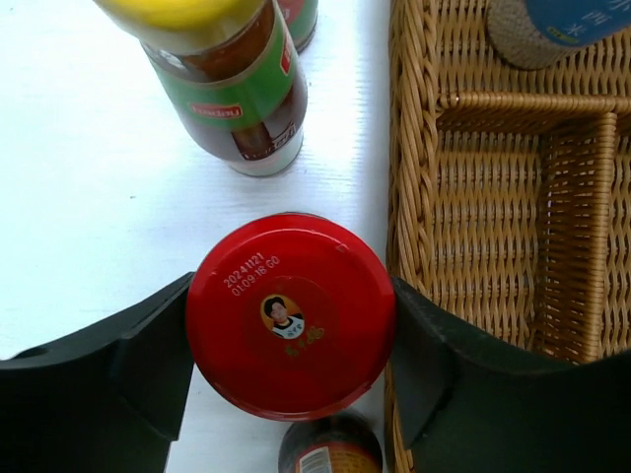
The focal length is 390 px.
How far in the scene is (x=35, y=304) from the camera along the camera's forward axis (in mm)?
246

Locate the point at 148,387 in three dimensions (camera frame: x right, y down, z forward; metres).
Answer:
(-0.041, 0.038, 0.098)

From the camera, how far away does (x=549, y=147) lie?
23.8cm

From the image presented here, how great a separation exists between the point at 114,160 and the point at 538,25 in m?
0.25

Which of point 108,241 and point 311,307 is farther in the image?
point 108,241

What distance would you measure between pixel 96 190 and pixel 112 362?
0.19 meters

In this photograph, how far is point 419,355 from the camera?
0.335 feet

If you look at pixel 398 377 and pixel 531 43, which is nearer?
pixel 398 377

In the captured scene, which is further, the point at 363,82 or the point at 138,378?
the point at 363,82

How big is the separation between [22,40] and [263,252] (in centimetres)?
24.1

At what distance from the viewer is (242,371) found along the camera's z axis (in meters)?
0.11

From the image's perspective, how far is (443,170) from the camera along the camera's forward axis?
0.24 metres

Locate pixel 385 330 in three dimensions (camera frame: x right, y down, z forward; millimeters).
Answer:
(22, 26, 113)

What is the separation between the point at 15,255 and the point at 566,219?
0.34 meters

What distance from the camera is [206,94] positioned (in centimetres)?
9.6

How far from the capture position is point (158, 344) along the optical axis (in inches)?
4.08

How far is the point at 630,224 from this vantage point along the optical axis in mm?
253

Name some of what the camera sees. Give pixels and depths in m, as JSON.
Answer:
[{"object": "red-lidded jar", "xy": [291, 315], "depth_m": 0.109}]
